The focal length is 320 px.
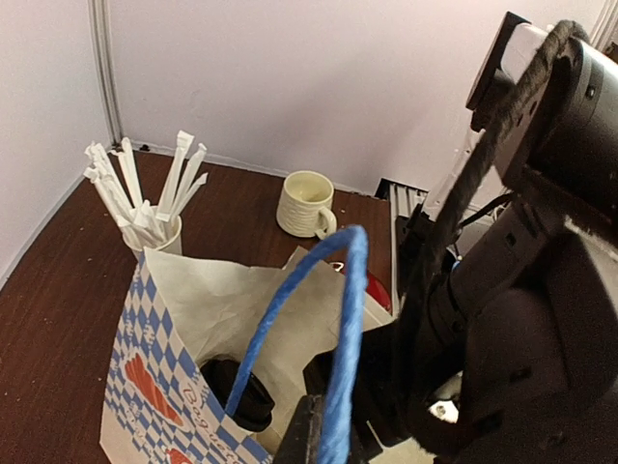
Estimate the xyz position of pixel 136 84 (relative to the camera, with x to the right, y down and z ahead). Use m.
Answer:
(-0.433, -0.376, 0.635)

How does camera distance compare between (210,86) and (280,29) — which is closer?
(280,29)

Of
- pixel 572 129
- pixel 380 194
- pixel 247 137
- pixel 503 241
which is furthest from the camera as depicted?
pixel 380 194

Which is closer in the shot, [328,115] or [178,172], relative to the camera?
[178,172]

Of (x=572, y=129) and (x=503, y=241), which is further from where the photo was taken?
(x=503, y=241)

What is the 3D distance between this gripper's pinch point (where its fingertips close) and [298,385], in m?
0.222

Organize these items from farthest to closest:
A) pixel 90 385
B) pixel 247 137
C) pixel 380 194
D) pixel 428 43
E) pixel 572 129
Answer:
pixel 380 194 → pixel 247 137 → pixel 428 43 → pixel 90 385 → pixel 572 129

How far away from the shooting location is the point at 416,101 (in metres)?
0.603

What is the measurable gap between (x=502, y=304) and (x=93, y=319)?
537 mm

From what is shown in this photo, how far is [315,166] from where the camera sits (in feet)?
2.474

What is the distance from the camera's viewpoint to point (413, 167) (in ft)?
2.362

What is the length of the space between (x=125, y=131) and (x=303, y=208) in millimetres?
578

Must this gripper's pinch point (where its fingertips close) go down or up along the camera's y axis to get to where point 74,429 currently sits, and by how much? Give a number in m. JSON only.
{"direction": "down", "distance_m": 0.204}

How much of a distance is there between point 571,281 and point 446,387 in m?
0.105

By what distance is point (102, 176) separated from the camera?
0.321 metres

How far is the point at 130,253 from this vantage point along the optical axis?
1.683 feet

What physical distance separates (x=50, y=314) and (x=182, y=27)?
0.601 m

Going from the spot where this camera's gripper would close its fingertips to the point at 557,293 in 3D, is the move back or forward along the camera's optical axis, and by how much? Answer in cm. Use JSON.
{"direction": "back", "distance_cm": 1.9}

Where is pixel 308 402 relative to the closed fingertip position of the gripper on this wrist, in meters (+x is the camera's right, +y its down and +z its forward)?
(-0.004, -0.007, -0.008)

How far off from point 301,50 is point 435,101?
28.8 cm

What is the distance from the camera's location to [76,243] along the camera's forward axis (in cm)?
50.0

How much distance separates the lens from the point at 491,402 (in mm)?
70

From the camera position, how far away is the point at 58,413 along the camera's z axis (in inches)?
12.34

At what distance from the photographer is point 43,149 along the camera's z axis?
0.490 metres

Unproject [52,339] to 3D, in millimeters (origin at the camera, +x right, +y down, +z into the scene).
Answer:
(-416, 153, 378)

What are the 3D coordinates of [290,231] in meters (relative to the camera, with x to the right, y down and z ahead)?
(-0.050, -0.019, 0.595)

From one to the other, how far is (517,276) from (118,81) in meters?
0.870
